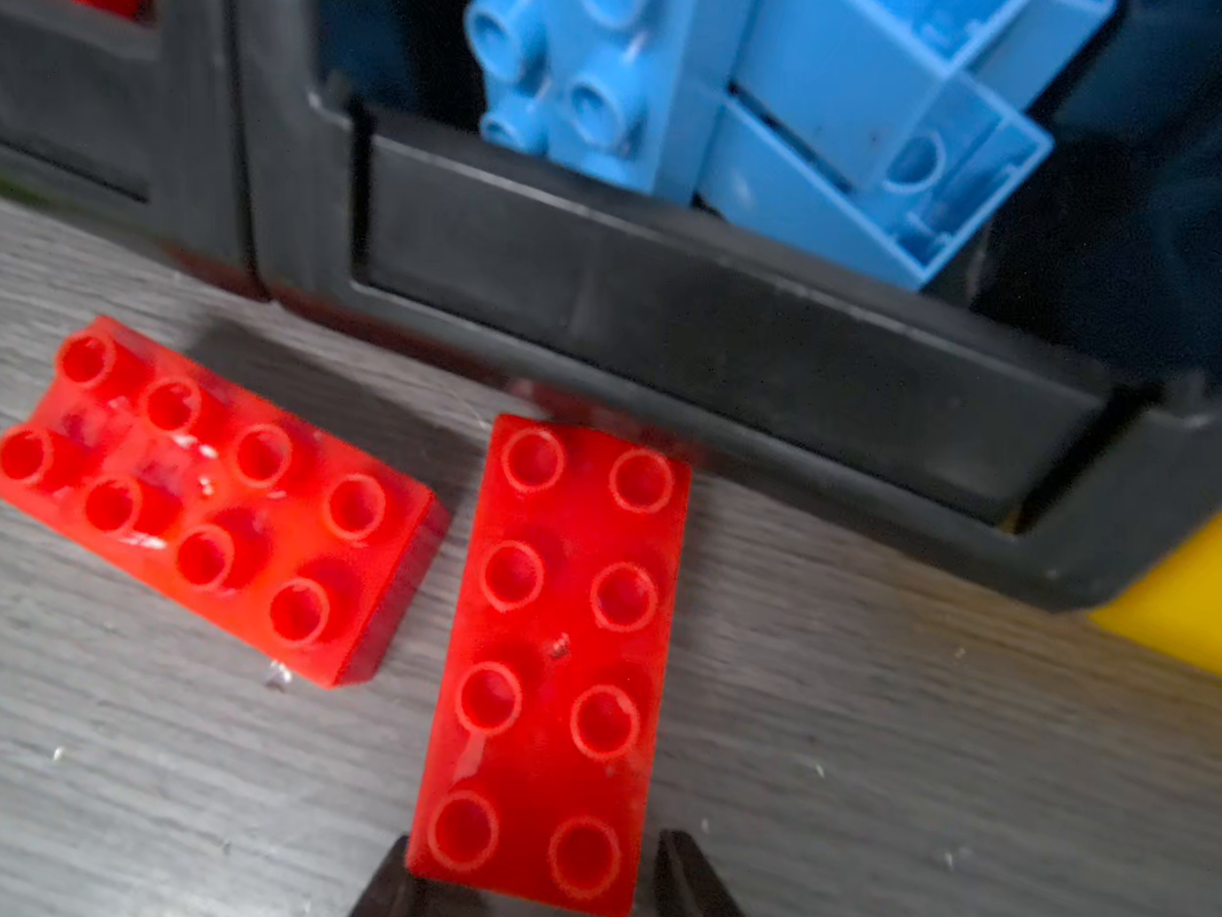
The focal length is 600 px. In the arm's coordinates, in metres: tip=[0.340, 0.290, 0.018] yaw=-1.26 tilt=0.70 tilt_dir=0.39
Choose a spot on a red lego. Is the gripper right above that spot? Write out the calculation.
Red lego: at (262, 522)
Going straight down, the gripper lands at: (546, 860)
Gap right in the image ≈ -0.043 m
Gap up in the image ≈ 0.049 m
Image right, in the arm's axes = (cos(yaw), sin(yaw)) = (cos(-1.26), sin(-1.26)) = (0.306, -0.952)
Image up, in the arm's axes = (-sin(yaw), cos(yaw)) = (0.952, 0.306)
Move = gap right × image right + gap up × image up = -0.043 × (0.306, -0.952) + 0.049 × (0.952, 0.306) = (0.033, 0.056) m
Target = tip + move = (0.340, 0.290) + (0.033, 0.056) = (0.373, 0.346) m
Length of the move = √(0.033² + 0.056²) = 0.065 m
Lined up (within 0.02 m)? 0.065 ≥ 0.02, so no
